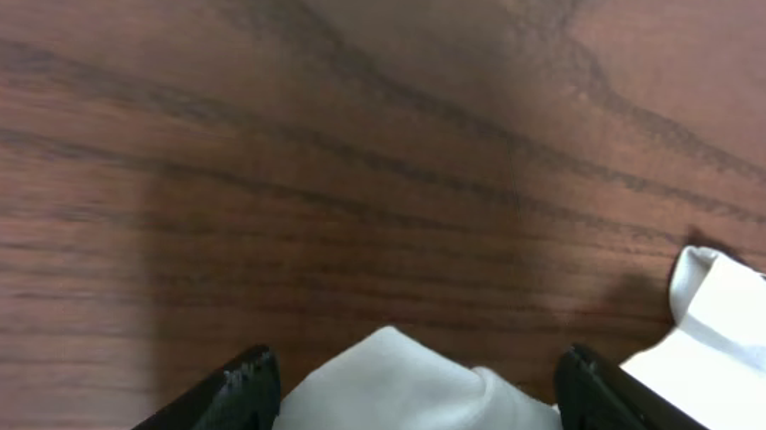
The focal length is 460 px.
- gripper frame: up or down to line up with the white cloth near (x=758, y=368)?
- Go down.
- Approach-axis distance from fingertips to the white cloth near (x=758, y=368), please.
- 3.1 cm or so.
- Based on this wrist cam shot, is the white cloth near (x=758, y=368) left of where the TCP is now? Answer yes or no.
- no
